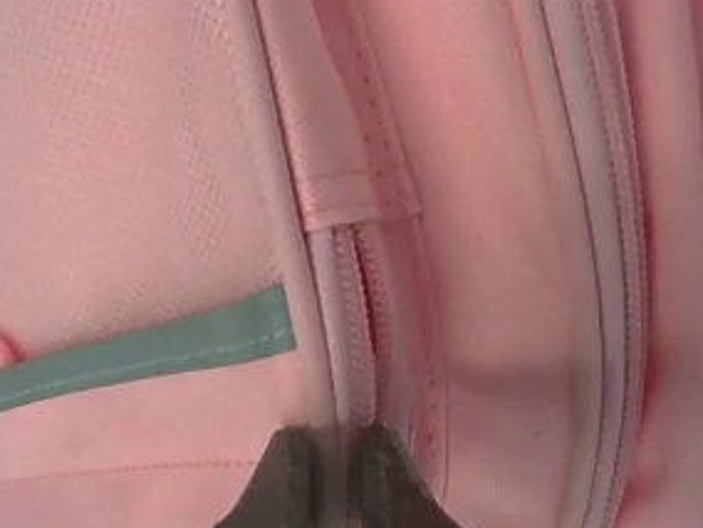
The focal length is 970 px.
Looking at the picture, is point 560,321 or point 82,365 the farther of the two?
point 82,365

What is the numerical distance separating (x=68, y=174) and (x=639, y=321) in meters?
0.12

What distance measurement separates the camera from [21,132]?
0.674 feet

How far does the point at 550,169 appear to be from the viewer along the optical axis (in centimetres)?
15.0

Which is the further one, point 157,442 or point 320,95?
point 157,442

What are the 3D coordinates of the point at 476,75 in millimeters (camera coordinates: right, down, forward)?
(19, -29, 152)

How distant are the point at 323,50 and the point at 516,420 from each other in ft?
0.22

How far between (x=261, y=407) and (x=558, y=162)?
0.204ft

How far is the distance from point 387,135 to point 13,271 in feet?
0.34

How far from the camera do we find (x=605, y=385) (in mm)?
157

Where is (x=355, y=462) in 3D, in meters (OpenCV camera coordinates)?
(0.000, 0.030, 0.147)

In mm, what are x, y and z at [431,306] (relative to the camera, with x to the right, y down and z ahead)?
(13, 7, 160)

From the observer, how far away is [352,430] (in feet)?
0.48

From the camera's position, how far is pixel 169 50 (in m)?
0.17

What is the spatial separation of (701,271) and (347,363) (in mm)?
61

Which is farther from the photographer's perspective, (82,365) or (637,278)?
(82,365)

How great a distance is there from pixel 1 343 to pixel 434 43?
132 millimetres

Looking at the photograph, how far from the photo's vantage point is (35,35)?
0.637 ft

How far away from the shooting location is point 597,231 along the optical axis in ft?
0.49

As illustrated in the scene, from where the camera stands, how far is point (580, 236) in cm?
15.1

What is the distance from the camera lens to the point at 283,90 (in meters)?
0.15
